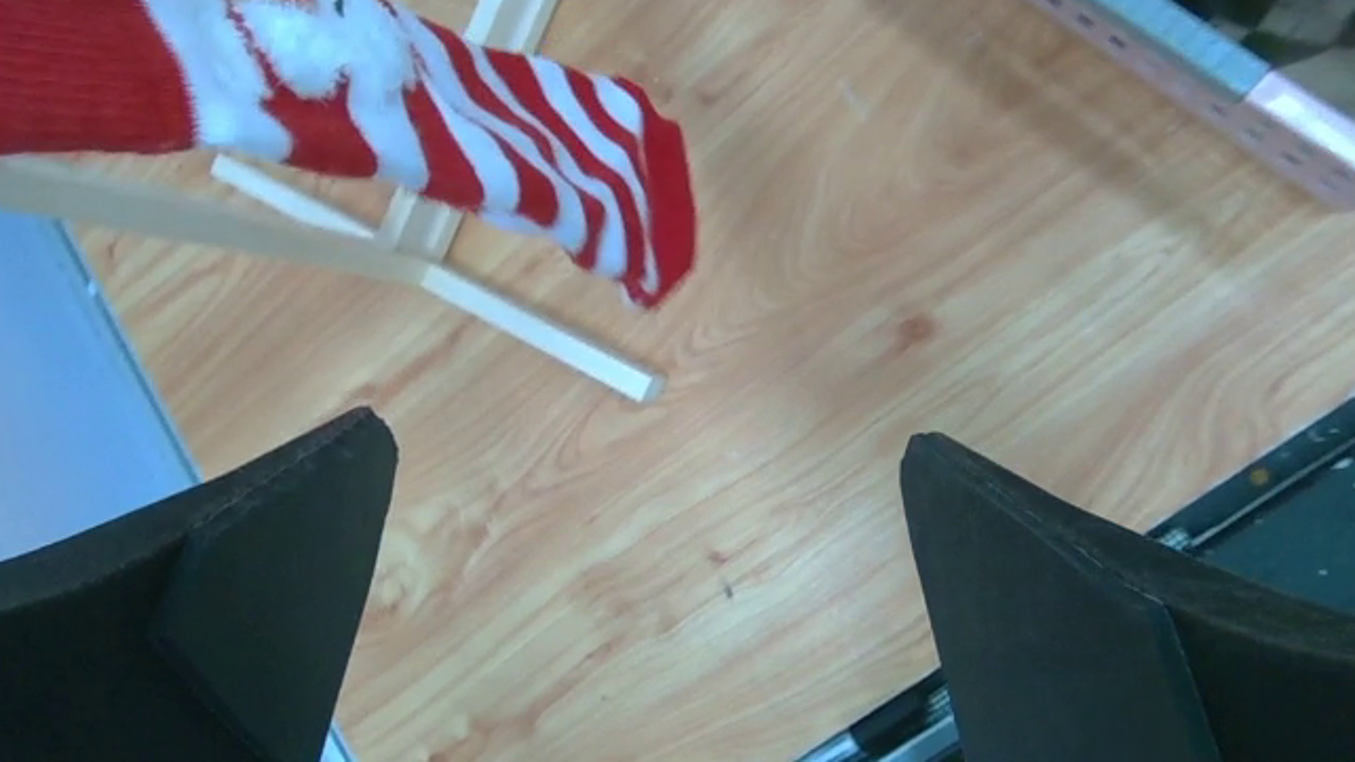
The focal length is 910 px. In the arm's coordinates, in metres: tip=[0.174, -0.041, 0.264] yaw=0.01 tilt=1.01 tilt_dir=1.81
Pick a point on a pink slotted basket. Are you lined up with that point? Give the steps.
Pink slotted basket: pixel (1301, 119)
Spot straight below the gripper: (847, 424)
Offset right in the image: about 0.147 m
Offset up in the image: about 0.096 m
Image right, in the arm's axes = (cos(yaw), sin(yaw)) = (cos(0.01), sin(0.01)) = (1.000, 0.010)
Image up, in the arm's axes = (-sin(yaw), cos(yaw)) = (-0.010, 1.000)
Move = offset right * image right + offset up * image up = 0.147 * (1.000, 0.010) + 0.096 * (-0.010, 1.000) = (0.146, 0.097) m
Goal = tip + move = (0.174, -0.041) + (0.146, 0.097) = (0.320, 0.056) m
Length of the move = sqrt(0.146^2 + 0.097^2) = 0.175 m
Lined up (within 0.02 m)? 0.175 >= 0.02, so no
